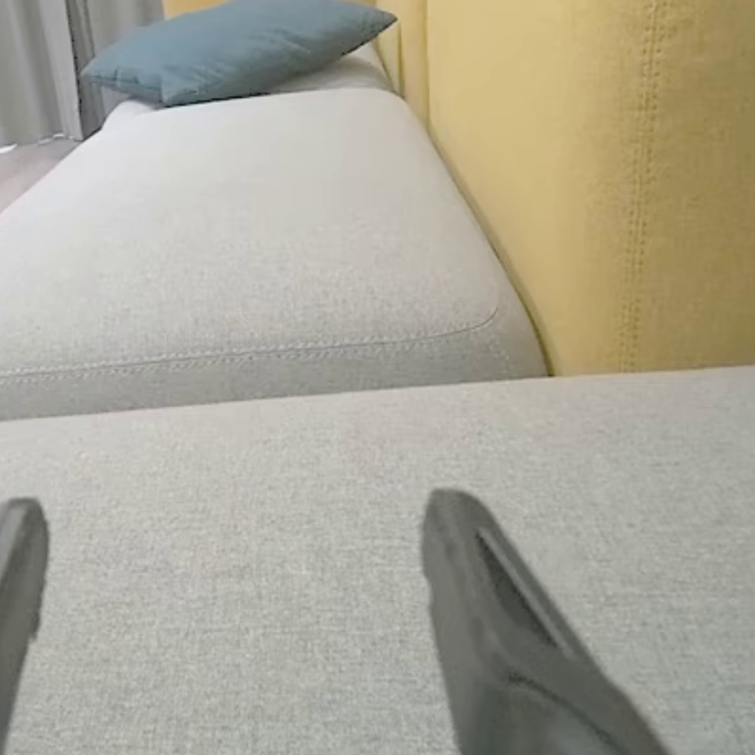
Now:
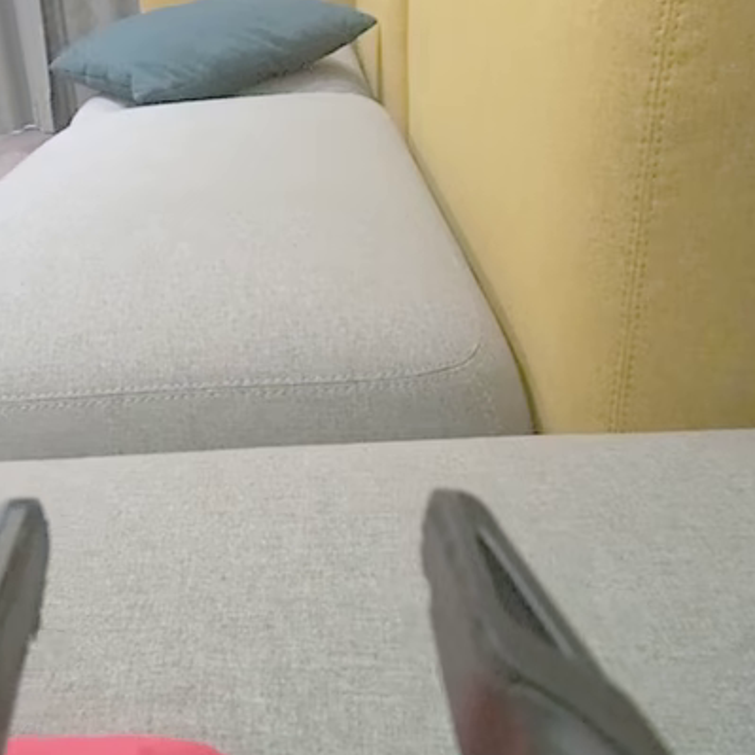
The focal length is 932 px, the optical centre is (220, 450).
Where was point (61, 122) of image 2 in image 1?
[90, 128]
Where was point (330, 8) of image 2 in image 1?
[350, 8]
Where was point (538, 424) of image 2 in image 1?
[552, 372]
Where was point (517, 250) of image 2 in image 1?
[532, 221]
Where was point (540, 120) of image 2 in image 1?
[548, 97]
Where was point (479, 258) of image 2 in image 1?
[498, 233]
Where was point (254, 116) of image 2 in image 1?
[280, 112]
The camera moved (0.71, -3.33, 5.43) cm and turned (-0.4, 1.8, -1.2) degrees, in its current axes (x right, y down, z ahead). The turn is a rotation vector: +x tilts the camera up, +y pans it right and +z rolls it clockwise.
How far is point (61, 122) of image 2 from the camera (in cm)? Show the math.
Match in image 1: (90, 128)
Lens distortion: small
Corrected for the turn = (90, 128) rotated by (0.4, -1.8, 1.2) degrees = (67, 116)
Parallax in x = 67 - 61 = 6 px, too small to triangulate
Estimated depth: about 370.4 cm
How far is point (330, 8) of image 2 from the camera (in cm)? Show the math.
Match in image 1: (350, 8)
Lens distortion: small
Corrected for the turn = (350, 8) rotated by (0.4, -1.8, 1.2) degrees = (330, 4)
Parallax in y = 4 - 8 = -4 px, too small to triangulate
Estimated depth: about 170.5 cm
